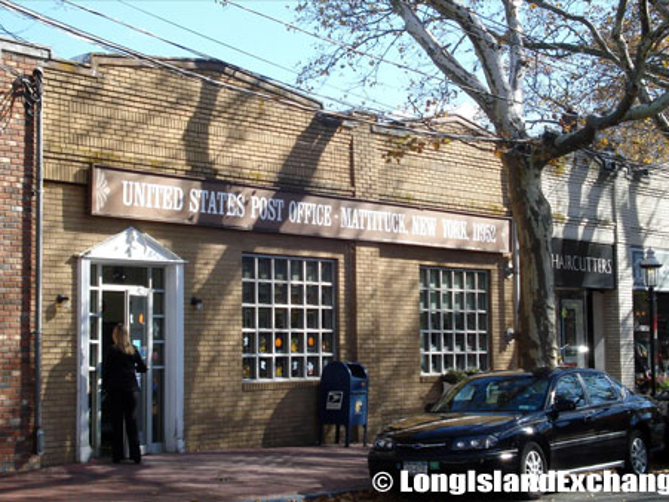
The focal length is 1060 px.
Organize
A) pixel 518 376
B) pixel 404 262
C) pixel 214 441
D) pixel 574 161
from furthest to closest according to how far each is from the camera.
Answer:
1. pixel 574 161
2. pixel 404 262
3. pixel 214 441
4. pixel 518 376

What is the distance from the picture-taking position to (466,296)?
20361 mm

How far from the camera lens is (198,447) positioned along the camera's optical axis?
15287 millimetres

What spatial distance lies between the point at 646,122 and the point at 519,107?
9738mm

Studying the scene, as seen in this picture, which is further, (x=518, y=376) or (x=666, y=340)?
(x=666, y=340)

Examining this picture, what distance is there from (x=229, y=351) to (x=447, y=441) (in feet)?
18.0

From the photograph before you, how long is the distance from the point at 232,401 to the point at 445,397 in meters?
4.11

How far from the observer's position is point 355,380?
1654 cm

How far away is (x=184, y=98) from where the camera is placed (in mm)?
15570

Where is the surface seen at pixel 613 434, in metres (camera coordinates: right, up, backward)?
(3.35, -2.20, -12.82)

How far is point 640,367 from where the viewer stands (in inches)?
990

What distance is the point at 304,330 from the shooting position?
56.2ft

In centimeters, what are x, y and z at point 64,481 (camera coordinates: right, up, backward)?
(-313, -268, -1223)

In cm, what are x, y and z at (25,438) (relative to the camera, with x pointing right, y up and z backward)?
(-385, -234, -1312)

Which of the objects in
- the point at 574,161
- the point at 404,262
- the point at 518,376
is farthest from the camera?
the point at 574,161

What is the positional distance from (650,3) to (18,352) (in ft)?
41.1

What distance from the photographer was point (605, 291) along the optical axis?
24.4 m

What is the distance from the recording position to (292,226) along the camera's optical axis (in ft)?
55.2

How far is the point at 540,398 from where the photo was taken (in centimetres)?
1214

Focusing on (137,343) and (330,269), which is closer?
(137,343)

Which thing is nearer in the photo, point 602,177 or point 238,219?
point 238,219

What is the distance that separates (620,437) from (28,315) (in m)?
7.49

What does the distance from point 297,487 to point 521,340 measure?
5495mm
